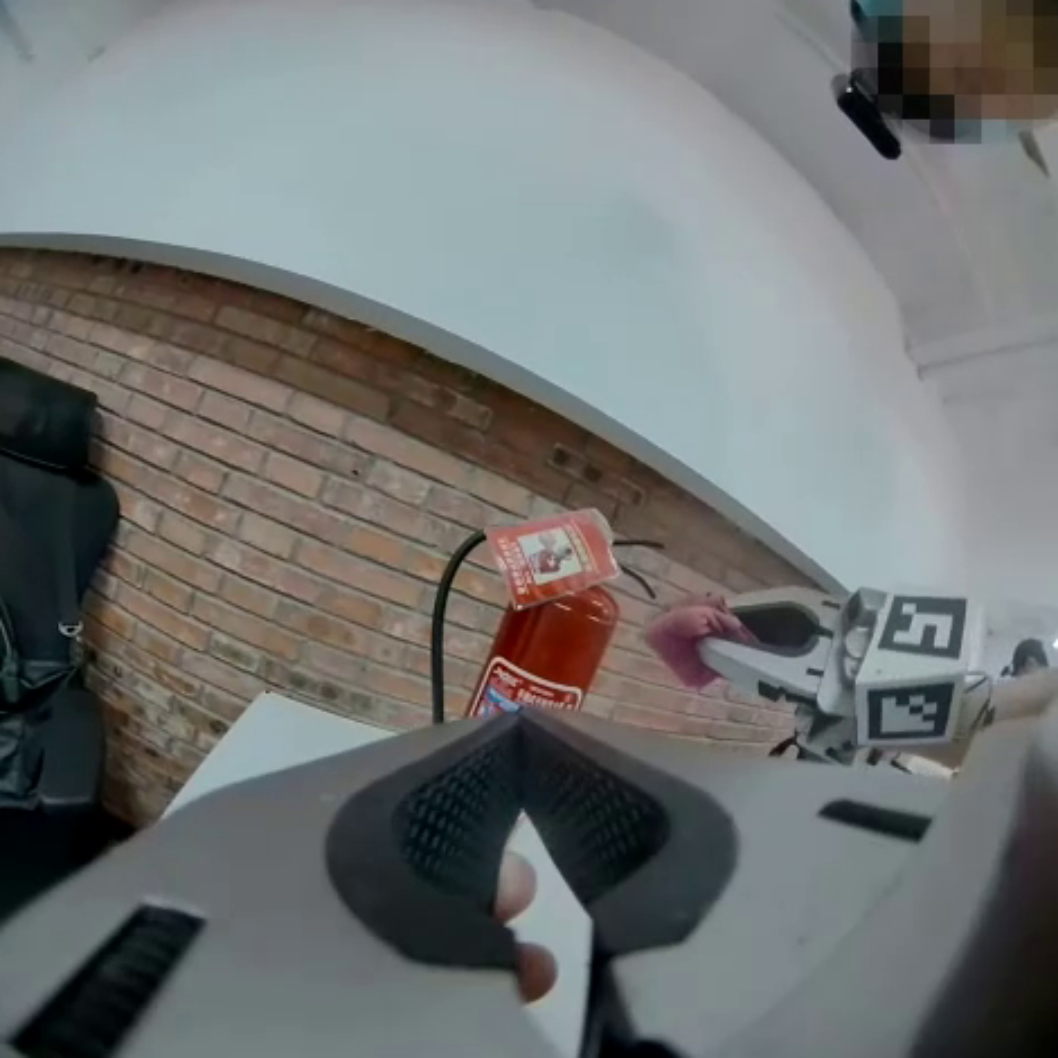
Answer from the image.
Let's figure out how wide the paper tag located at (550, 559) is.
3.3 inches
